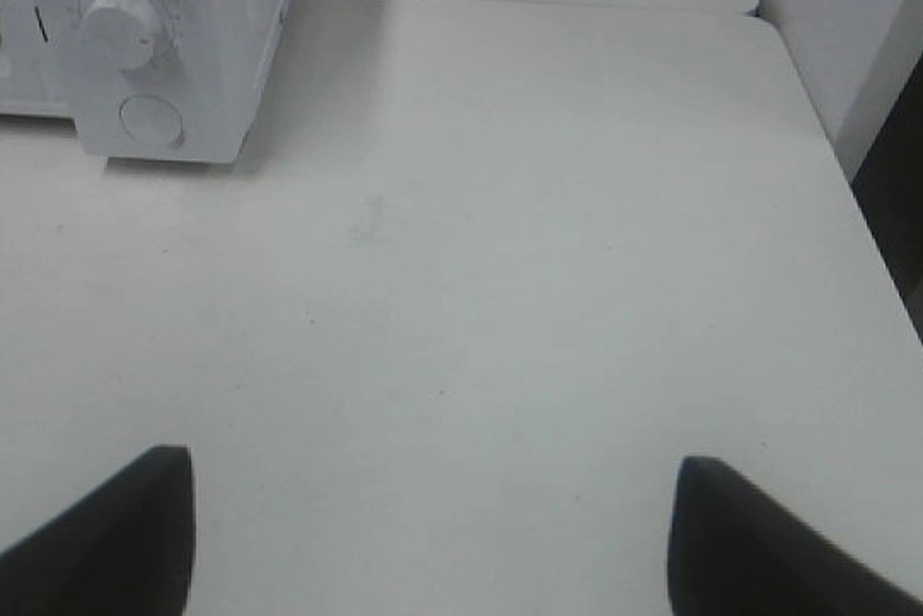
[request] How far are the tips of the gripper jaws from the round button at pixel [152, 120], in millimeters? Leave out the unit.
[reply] 435
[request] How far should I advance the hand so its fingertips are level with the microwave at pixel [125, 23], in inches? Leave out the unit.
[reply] 14
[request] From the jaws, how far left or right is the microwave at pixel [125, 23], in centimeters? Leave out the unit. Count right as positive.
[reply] -15
